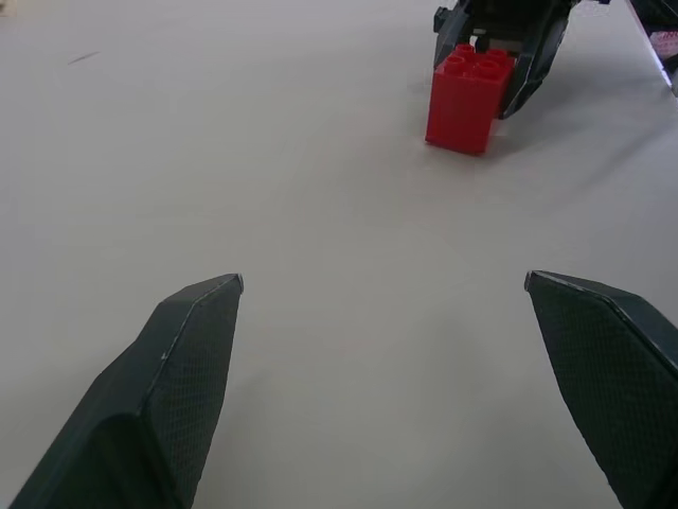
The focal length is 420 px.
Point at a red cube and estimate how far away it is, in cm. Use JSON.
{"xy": [468, 95], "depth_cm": 19.7}
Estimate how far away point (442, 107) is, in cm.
20.5
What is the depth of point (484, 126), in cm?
20.2
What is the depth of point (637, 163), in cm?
20.8
